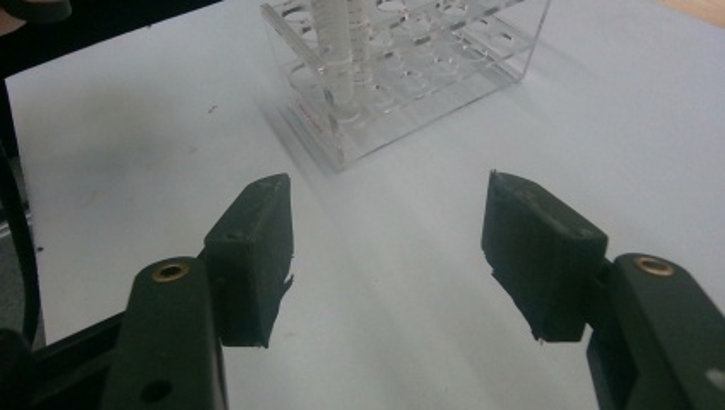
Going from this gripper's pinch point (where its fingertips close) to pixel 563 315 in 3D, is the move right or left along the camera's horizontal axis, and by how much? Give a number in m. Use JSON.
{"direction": "right", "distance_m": 0.033}

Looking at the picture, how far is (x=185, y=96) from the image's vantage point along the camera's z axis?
285 mm

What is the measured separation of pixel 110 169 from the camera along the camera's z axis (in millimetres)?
247

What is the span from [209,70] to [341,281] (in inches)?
8.55

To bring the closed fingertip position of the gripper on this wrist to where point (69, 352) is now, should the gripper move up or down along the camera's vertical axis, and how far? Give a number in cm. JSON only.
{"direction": "down", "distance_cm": 1.9}

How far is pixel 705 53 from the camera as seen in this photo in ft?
0.894

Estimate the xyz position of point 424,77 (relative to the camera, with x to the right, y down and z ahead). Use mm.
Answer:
(39, -79, 230)

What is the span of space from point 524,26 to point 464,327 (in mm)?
262

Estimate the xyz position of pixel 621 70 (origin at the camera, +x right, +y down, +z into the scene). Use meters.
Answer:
(0.190, -0.098, 0.269)

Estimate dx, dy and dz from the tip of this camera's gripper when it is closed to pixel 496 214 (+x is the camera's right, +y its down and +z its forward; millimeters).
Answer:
(26, -4, -17)

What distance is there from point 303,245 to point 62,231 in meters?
0.149

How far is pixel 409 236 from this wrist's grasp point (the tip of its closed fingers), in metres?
0.093

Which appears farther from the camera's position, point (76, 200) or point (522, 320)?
point (76, 200)

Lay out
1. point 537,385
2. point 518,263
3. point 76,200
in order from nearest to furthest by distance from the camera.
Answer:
point 518,263 < point 537,385 < point 76,200

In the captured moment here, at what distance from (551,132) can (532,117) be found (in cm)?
1.7

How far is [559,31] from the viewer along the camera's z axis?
0.988 ft

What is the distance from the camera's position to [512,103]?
0.844 feet

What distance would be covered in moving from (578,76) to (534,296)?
249mm

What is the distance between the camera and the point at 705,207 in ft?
0.659

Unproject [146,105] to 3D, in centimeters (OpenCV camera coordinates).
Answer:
(-16.5, -7.6, 28.2)

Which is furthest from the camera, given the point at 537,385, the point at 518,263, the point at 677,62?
the point at 677,62

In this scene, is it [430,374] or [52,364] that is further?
[430,374]

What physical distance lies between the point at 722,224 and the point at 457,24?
175mm

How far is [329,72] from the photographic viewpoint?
18.1cm

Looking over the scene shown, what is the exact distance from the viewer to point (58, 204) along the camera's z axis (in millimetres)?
233

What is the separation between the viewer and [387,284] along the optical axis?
0.189 m
